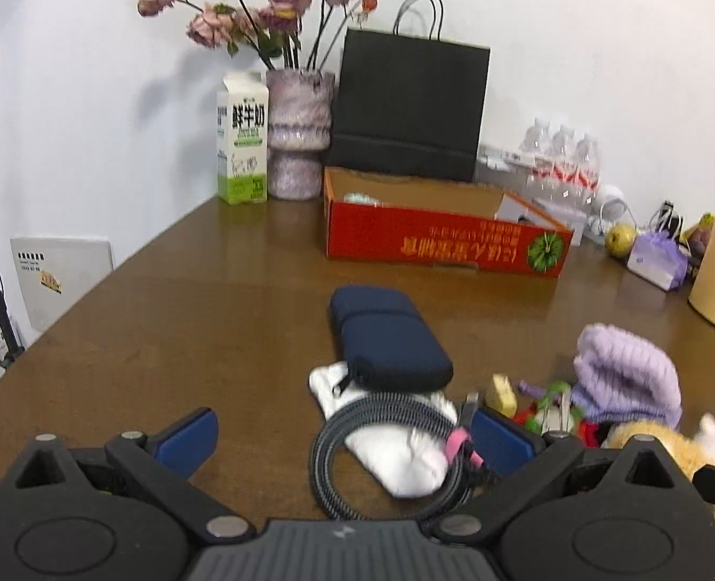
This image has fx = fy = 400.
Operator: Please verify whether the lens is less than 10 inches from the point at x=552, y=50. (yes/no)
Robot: No.
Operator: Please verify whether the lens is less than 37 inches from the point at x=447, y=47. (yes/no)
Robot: Yes.
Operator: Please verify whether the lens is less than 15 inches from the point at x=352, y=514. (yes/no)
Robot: Yes.
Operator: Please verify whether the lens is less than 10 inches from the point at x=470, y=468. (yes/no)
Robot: Yes.
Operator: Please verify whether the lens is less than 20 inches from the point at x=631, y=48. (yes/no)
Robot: No.
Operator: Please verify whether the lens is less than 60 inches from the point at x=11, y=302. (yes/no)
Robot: Yes.
